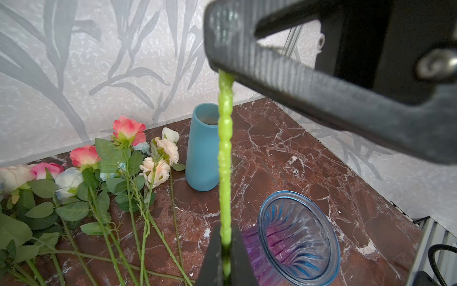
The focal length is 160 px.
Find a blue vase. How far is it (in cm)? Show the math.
Pixel: (202, 166)
Edge pixels: (202, 103), (202, 191)
Span in the image = 191 - 103 = 88 px
Real span ≈ 21.7 cm
Depth = focal length * real span / span in the image = 160 * 21.7 / 88 = 39.5 cm
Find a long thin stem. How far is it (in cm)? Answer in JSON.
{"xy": [53, 255], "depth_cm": 30.2}
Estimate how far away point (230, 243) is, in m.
0.08
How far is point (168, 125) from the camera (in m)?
0.58
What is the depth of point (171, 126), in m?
0.58
